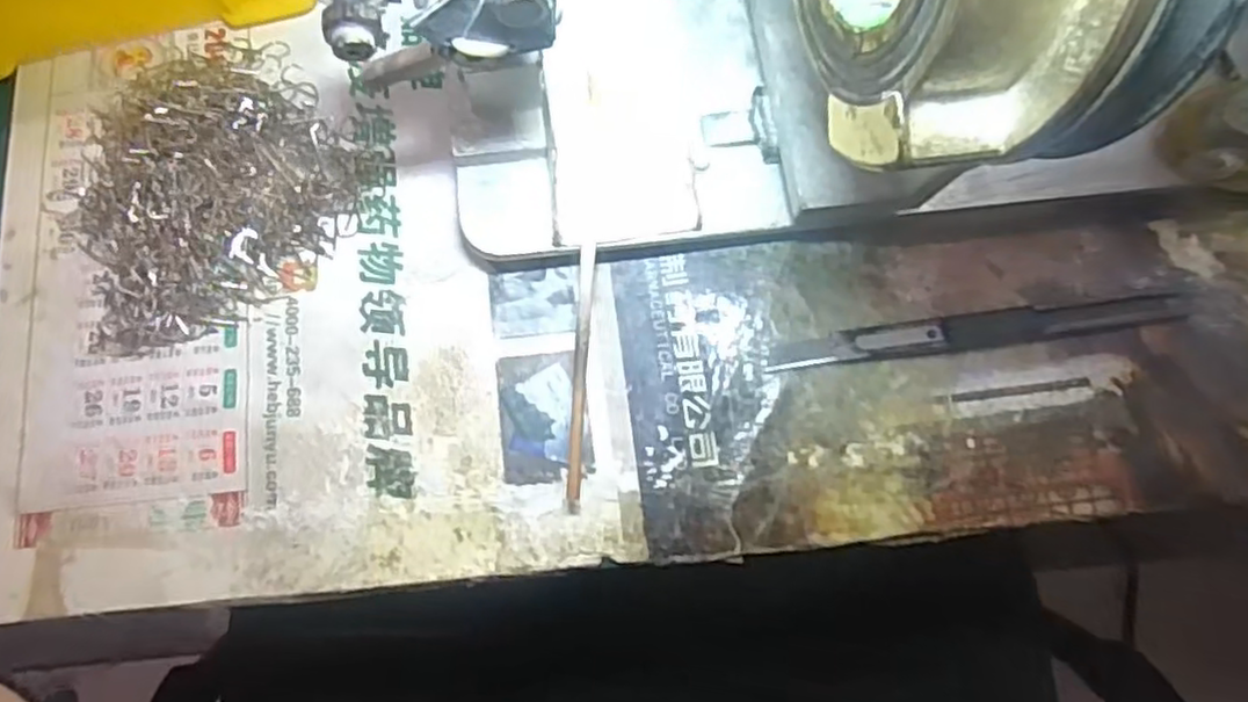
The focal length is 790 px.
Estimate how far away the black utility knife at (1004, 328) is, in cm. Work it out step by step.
Opposite edges: (778, 358), (1190, 306)
Physical size parallel to the image plane ≈ 14.6 cm
Apparent size = sqrt((1190 - 778)^2 + (358 - 306)^2) = 415 px
Depth = focal length * physical size / apparent size = 790 * 14.6 / 415 = 27.8 cm
